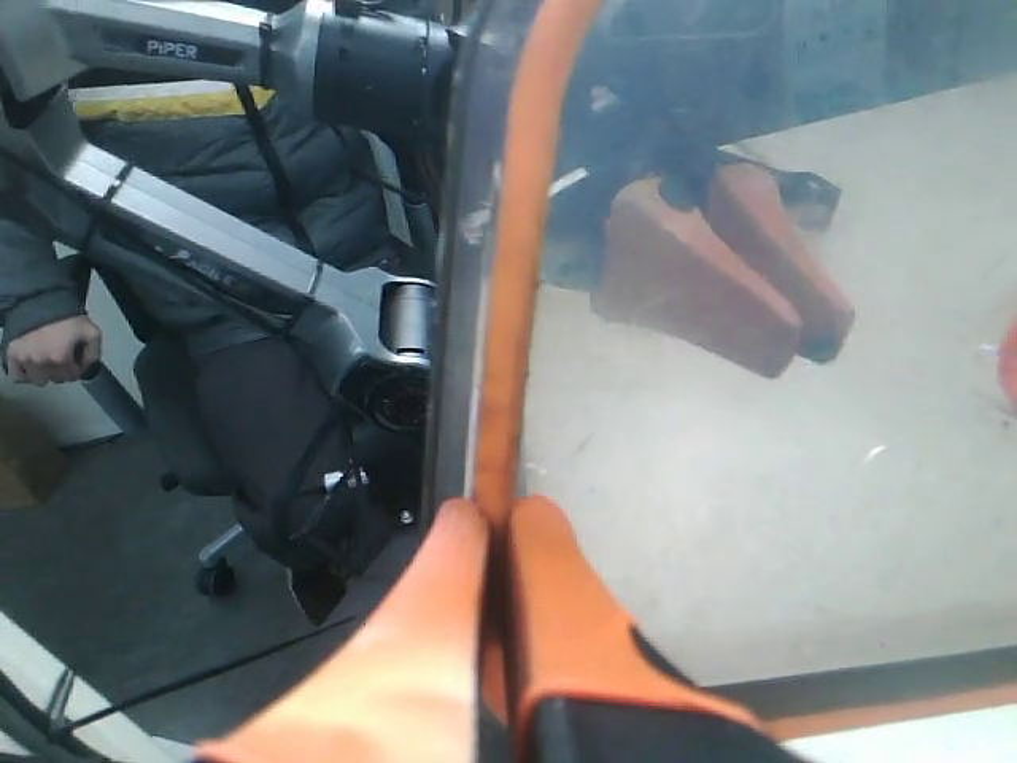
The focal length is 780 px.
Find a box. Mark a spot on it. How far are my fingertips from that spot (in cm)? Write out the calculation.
Where the fingertips would meet: pixel (502, 580), depth ≈ 12.0 cm
Box: pixel (34, 464), depth ≈ 185.9 cm
Ahead = object depth - fingertip depth = 185.9 - 12.0 = 173.9 cm
Right of the fingertips ≈ -110.9 cm
Down from the fingertips ≈ 17.8 cm
Distance = sqrt(ahead^2 + right^2 + down^2) = sqrt(173.9^2 + (-110.9)^2 + 17.8^2) = 207.0 cm
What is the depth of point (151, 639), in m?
1.513
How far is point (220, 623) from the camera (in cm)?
150.4
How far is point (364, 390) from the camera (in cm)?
47.7
